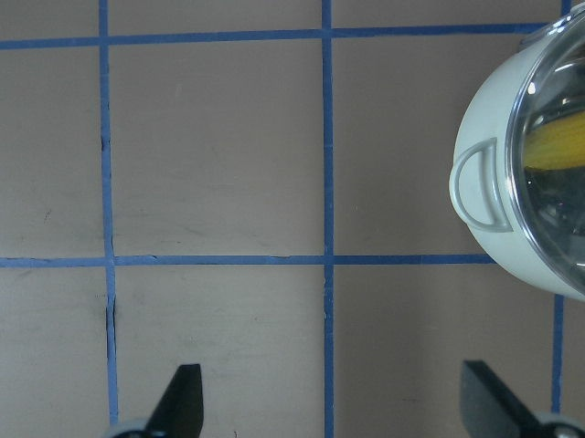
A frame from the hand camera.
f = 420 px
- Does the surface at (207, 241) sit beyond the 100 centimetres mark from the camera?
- No.
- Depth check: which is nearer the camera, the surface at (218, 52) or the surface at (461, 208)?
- The surface at (461, 208).
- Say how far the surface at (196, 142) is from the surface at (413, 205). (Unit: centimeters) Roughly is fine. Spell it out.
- Twenty-four centimetres.
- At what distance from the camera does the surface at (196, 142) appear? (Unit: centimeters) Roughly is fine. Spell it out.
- Forty-five centimetres.
